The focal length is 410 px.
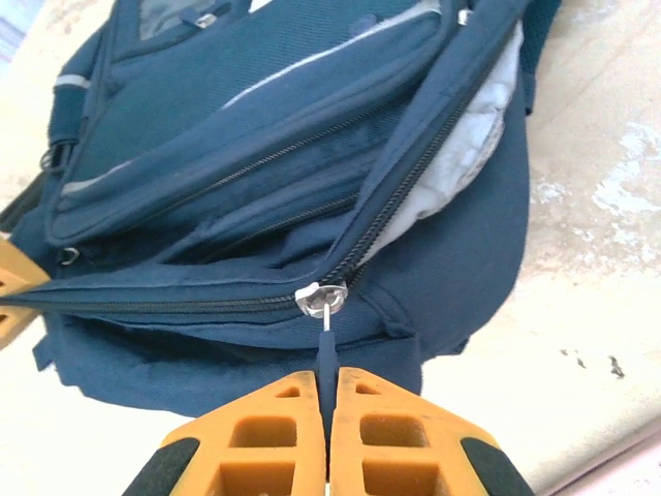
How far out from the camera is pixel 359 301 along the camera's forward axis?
123mm

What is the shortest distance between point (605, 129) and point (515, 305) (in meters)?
0.125

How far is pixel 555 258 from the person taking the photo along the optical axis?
24.2 cm

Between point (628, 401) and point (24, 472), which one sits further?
point (24, 472)

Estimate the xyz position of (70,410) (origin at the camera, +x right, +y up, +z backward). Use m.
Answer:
(-0.217, -0.140, -0.341)

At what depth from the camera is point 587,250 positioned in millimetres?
237

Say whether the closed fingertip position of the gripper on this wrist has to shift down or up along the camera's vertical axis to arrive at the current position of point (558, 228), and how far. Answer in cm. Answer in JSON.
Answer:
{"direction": "up", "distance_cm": 4.4}

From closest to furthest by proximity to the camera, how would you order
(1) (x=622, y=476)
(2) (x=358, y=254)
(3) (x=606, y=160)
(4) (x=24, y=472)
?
(2) (x=358, y=254)
(1) (x=622, y=476)
(3) (x=606, y=160)
(4) (x=24, y=472)

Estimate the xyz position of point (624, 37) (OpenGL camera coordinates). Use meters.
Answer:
(0.195, 0.137, -0.266)

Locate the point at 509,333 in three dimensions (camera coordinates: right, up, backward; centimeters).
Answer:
(10.7, -5.2, -23.9)

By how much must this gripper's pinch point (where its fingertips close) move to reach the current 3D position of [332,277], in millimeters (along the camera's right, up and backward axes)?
(0, 25, -14)

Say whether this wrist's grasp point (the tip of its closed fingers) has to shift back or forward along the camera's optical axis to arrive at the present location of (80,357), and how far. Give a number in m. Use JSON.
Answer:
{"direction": "forward", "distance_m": 0.076}

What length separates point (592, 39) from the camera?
27.3 cm

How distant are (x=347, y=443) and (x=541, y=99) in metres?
0.285

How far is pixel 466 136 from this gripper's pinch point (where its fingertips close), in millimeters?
90

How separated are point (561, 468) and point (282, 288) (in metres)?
0.194

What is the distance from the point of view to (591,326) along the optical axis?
22.5 centimetres

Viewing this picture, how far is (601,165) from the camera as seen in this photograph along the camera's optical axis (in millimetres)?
248

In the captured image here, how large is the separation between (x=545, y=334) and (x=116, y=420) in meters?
0.319

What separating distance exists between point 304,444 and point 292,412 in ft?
0.034

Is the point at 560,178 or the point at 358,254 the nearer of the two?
the point at 358,254

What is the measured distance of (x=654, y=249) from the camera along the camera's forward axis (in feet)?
0.739

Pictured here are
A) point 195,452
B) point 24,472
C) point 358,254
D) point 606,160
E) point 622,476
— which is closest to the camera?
point 195,452

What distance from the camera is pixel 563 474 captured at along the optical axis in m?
0.207

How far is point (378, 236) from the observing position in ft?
0.371

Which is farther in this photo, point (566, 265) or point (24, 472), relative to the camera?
point (24, 472)

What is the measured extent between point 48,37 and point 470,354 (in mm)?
655
